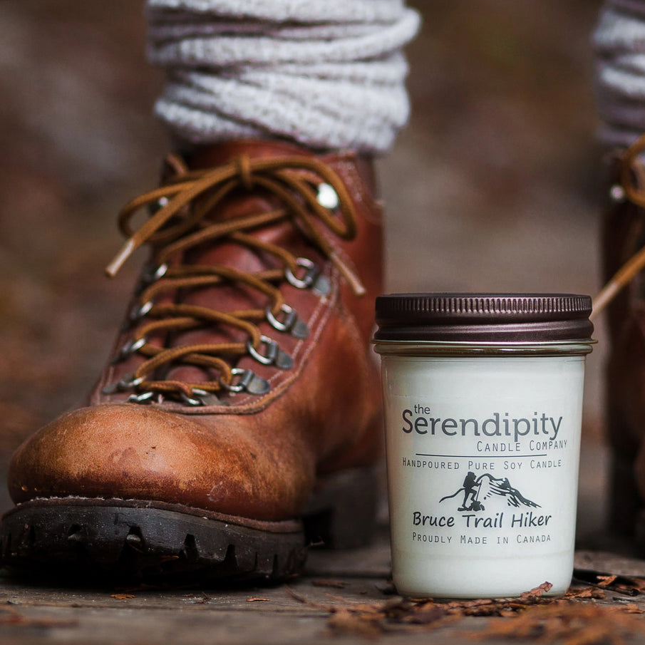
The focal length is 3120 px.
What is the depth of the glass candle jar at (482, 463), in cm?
98.9
